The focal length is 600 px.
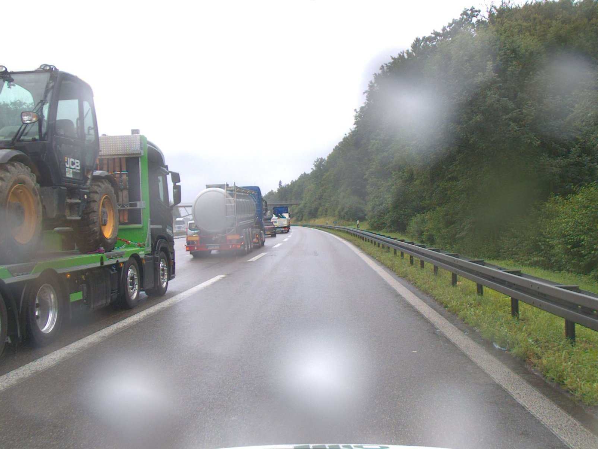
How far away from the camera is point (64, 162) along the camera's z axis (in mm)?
9149

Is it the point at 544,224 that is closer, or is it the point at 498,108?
the point at 544,224

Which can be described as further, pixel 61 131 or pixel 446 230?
pixel 446 230

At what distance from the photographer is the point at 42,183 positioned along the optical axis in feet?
26.1

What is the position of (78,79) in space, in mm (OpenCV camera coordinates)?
(-3213, -2013, 8858)

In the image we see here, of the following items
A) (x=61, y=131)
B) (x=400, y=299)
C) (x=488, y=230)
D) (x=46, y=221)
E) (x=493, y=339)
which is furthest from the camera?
(x=488, y=230)

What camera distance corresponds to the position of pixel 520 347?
663 centimetres

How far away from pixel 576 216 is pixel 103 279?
45.1 ft

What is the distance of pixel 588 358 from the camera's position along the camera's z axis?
5992 mm

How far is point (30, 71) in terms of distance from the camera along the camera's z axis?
793cm

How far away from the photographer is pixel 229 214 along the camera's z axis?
26915 millimetres

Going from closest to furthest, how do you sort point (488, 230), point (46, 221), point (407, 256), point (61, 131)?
point (46, 221) < point (61, 131) < point (407, 256) < point (488, 230)

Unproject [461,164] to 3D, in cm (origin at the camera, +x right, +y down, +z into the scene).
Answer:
(874, -310, 3235)

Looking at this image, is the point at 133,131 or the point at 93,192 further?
the point at 133,131

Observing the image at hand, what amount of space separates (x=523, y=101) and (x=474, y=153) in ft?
15.2

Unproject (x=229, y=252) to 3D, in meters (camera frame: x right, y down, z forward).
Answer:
(-3.65, 1.37, 31.88)

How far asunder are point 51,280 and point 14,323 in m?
1.11

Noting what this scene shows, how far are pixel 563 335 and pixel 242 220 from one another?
22734 mm

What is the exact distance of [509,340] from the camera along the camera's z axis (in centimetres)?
721

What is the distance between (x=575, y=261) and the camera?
1778cm

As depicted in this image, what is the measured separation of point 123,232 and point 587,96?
1184 centimetres

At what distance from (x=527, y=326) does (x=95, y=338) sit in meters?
5.59

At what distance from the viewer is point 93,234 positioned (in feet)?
31.2
